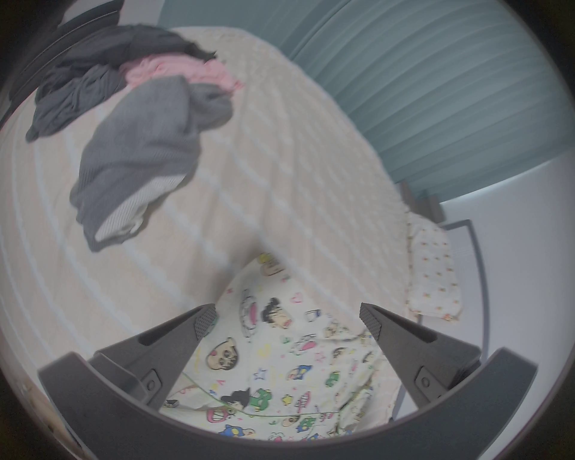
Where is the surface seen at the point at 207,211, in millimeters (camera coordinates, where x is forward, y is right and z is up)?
(217, -119, 29)

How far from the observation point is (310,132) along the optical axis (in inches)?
17.36

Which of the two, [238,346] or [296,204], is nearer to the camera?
[238,346]

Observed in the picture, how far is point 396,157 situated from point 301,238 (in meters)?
1.269

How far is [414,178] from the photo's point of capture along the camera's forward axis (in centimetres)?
108.1

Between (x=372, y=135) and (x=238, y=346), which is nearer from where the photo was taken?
(x=238, y=346)

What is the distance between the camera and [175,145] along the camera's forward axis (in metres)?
0.159

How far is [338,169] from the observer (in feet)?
1.562

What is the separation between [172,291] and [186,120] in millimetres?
230

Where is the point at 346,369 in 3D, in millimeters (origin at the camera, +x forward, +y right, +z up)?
(290, 148, -345)

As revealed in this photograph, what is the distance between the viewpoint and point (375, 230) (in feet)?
1.725

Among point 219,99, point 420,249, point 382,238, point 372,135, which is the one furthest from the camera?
point 372,135

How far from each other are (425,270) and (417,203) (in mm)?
801

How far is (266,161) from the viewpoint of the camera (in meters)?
0.306

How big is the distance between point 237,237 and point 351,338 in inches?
14.06

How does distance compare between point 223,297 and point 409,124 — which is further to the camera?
point 409,124

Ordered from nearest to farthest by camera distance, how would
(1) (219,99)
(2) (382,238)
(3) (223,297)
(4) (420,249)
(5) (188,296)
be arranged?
(5) (188,296) → (3) (223,297) → (1) (219,99) → (2) (382,238) → (4) (420,249)

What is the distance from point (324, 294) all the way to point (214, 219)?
0.258m

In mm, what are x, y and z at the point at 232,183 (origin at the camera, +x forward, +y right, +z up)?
(252, -93, 80)

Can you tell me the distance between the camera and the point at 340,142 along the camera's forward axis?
1.816 ft

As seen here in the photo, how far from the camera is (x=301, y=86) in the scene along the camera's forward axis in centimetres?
52.1

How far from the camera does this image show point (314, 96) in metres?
0.554

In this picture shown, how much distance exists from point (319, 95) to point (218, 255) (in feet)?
2.648
